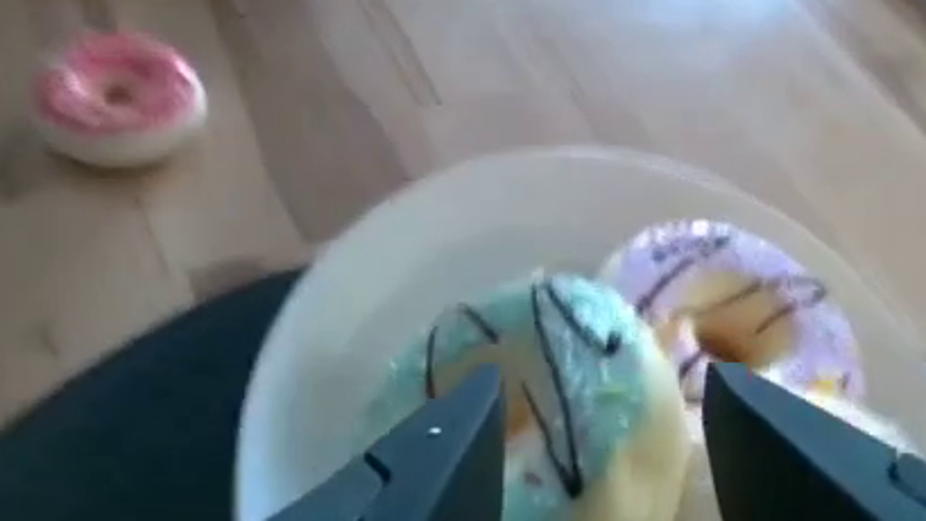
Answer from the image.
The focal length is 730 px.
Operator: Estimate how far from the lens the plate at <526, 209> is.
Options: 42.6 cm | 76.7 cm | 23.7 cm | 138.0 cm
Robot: 23.7 cm
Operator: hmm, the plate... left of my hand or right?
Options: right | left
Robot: left
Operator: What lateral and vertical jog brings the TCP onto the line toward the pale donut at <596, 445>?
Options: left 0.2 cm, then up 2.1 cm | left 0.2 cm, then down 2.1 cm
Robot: left 0.2 cm, then down 2.1 cm
